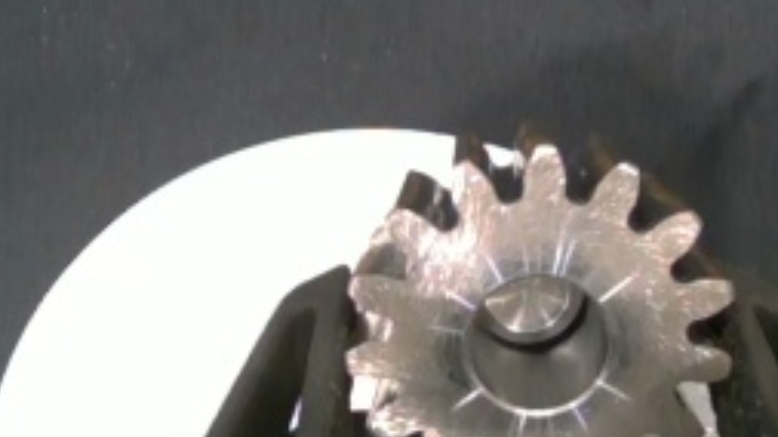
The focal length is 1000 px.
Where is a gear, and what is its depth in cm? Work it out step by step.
Location: (530, 355)
Edges: (367, 330), (687, 330)
Size in pixels = 687 − 367 = 320 px
Actual size ≈ 3.4 cm
Distance = focal length × actual size ÷ size in pixels = 1000 × 3.4 ÷ 320 = 10.6 cm
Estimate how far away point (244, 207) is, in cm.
15.4
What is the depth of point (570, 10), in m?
0.151
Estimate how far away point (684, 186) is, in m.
0.153
